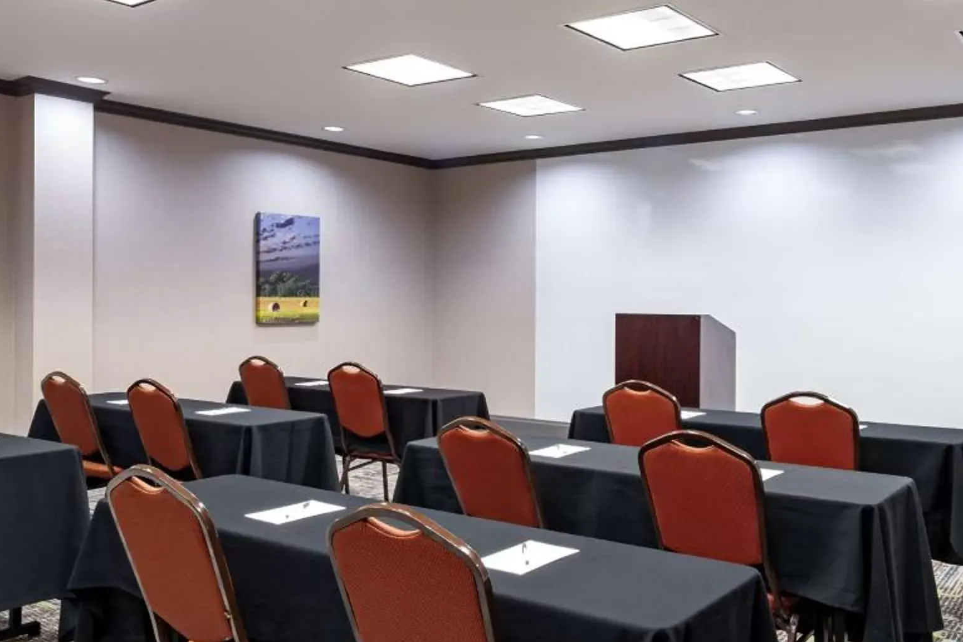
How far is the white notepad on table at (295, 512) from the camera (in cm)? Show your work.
Opposite edges: (246, 515), (344, 508)
Actual size ≈ 27.0 cm
Size in pixels = √((344 − 246)² + (515 − 508)²) = 98 px
Focal length ≈ 1020 px
Depth = focal length × actual size ÷ size in pixels = 1020 × 27.0 ÷ 98 = 281.0 cm
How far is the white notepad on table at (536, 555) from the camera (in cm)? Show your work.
Opposite edges: (481, 561), (578, 551)
Actual size ≈ 23.1 cm
Size in pixels = √((578 − 481)² + (561 − 551)²) = 98 px
Depth = focal length × actual size ÷ size in pixels = 1020 × 23.1 ÷ 98 = 240.4 cm
